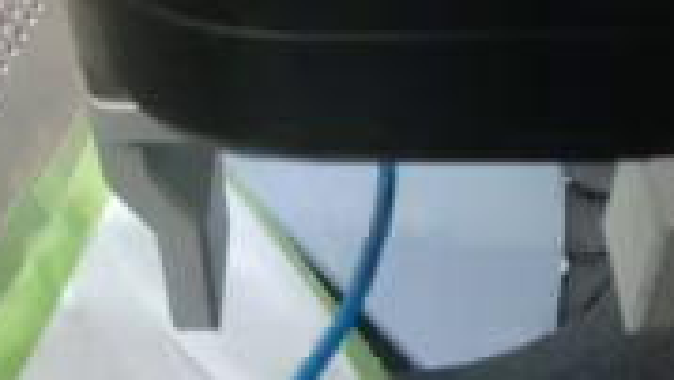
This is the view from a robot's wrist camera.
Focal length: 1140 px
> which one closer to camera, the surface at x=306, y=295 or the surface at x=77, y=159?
the surface at x=77, y=159
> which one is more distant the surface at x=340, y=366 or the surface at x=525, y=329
the surface at x=525, y=329
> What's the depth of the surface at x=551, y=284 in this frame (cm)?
112.5cm
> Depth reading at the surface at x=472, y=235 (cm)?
104.3cm
